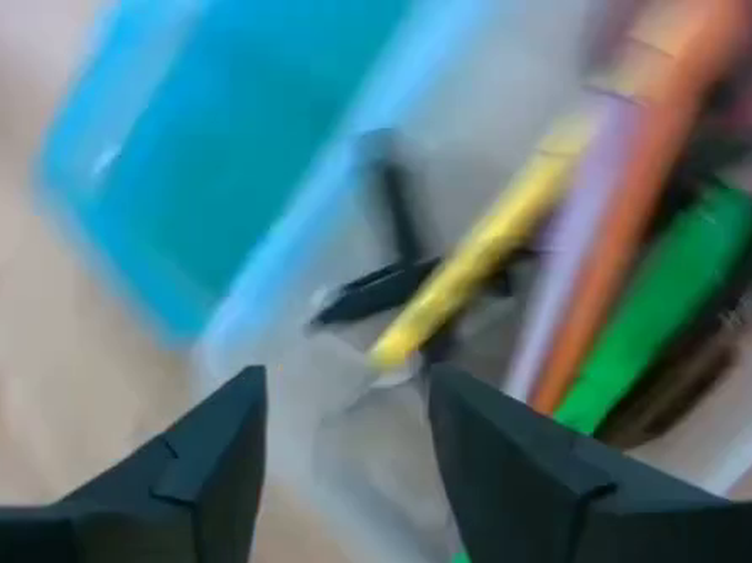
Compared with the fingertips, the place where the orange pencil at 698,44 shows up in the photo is higher.
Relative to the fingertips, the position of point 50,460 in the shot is lower.
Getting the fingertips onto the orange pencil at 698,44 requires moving 7.9 cm right, 6.8 cm up and 4.2 cm forward.
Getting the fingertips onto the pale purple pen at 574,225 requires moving 5.2 cm right, 2.8 cm up and 3.2 cm forward.
